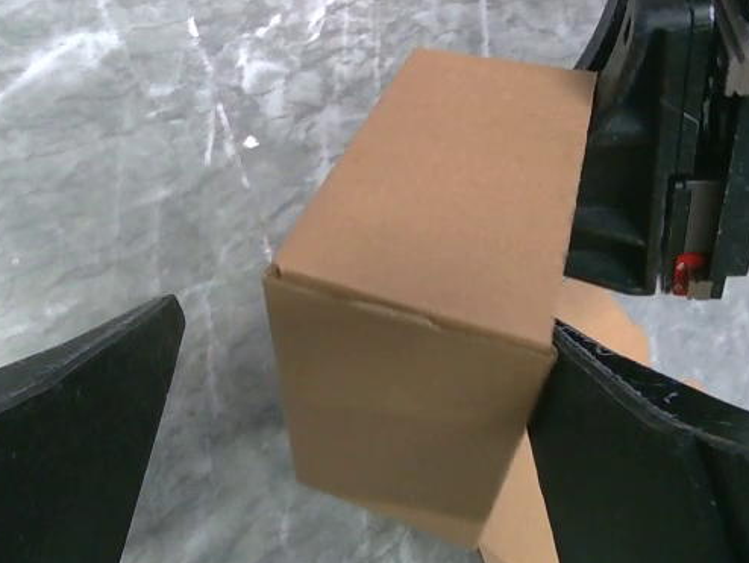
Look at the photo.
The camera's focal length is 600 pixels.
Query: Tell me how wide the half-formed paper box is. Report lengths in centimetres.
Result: 5.7 cm.
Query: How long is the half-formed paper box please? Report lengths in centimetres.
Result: 14.3 cm.
